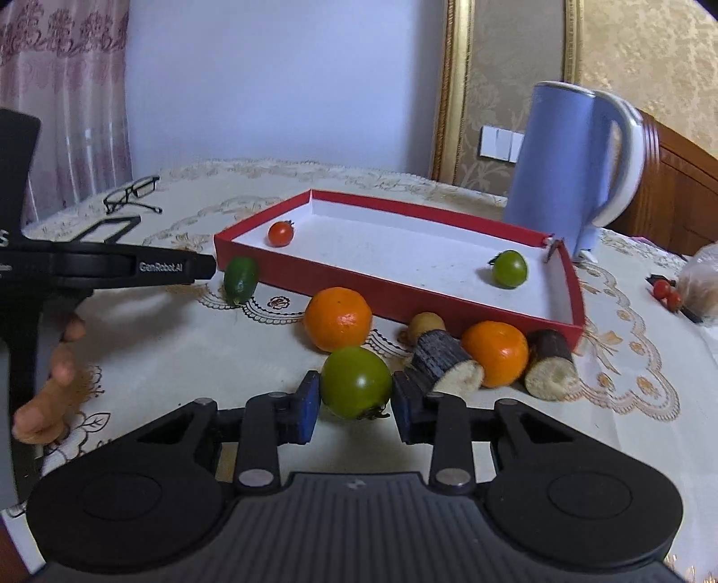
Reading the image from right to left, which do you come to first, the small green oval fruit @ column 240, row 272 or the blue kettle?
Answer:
The blue kettle.
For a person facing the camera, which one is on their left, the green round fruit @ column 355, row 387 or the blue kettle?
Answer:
The blue kettle.
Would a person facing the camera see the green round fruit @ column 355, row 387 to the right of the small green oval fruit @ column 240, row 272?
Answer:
No.
